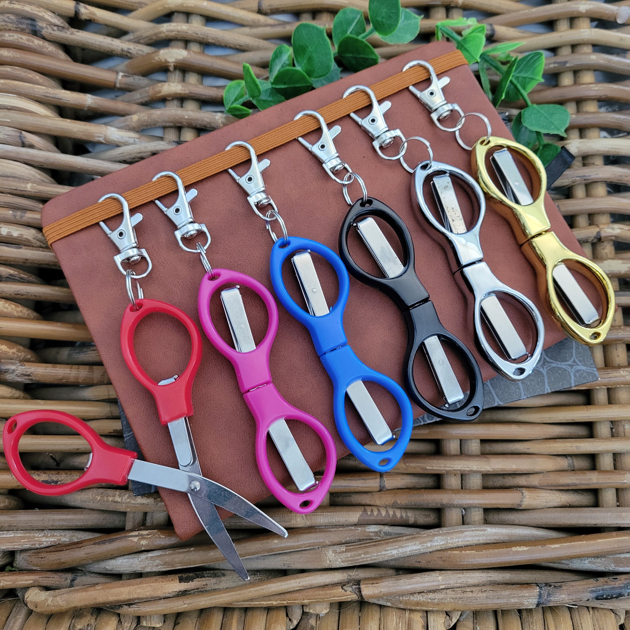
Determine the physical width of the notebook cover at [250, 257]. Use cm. 14.4
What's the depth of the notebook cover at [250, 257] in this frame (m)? 0.304
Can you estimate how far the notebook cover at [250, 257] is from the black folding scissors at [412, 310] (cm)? 7.2
